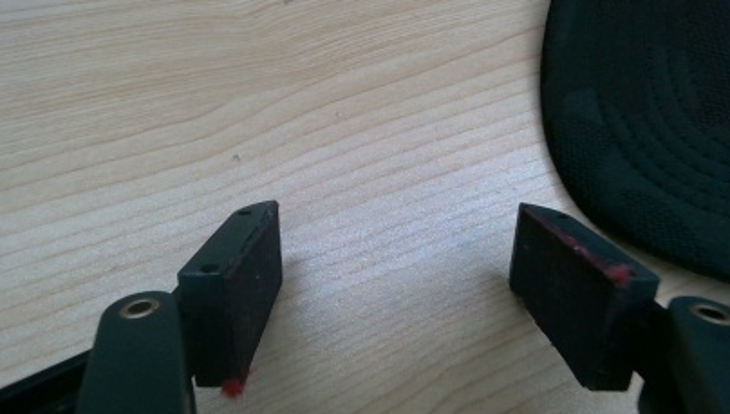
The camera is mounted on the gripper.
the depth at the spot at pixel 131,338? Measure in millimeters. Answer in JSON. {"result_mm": 60}
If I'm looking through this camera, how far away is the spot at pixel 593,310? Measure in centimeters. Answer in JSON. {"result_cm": 7.6}
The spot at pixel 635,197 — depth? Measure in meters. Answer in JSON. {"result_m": 0.162}
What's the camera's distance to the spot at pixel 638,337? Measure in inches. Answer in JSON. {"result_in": 2.9}
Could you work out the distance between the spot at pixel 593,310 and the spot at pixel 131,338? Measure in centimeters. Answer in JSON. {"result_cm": 8.2}
